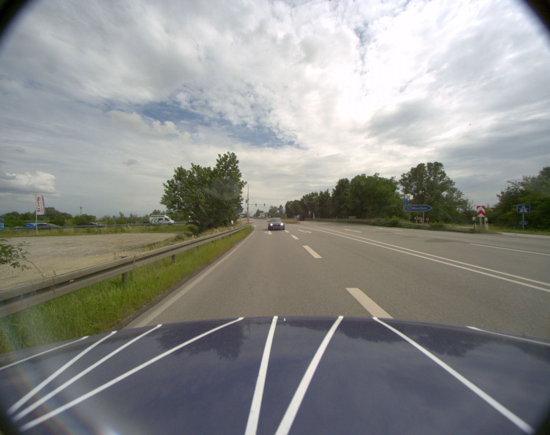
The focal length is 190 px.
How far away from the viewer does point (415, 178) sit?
179 ft

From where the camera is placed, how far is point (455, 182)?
50.5m

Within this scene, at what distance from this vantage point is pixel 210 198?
21.3 metres

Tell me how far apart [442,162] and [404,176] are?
925 centimetres

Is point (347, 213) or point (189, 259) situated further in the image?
point (347, 213)

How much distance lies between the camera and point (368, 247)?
379 inches

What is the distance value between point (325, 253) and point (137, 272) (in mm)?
6681

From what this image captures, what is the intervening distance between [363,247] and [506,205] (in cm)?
4239

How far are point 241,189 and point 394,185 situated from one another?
21610 mm

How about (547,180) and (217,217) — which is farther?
(547,180)

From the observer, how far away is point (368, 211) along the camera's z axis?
3474cm

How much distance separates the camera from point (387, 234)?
1520cm

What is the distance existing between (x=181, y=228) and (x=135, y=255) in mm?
26864

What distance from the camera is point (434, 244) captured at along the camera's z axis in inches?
390

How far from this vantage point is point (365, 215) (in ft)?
114

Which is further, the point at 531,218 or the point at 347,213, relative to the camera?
the point at 347,213

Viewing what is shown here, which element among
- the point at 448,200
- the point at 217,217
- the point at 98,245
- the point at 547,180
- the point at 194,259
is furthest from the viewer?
the point at 448,200

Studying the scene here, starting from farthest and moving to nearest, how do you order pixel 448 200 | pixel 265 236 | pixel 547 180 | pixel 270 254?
pixel 448 200 > pixel 547 180 > pixel 265 236 > pixel 270 254

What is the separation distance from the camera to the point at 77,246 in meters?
21.6

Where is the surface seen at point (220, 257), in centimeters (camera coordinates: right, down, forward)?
(-229, 157, 801)

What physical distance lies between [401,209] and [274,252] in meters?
24.8

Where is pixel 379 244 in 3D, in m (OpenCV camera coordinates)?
(5.54, 1.34, 10.38)

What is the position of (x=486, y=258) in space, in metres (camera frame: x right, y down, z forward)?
(7.29, 1.34, 6.69)
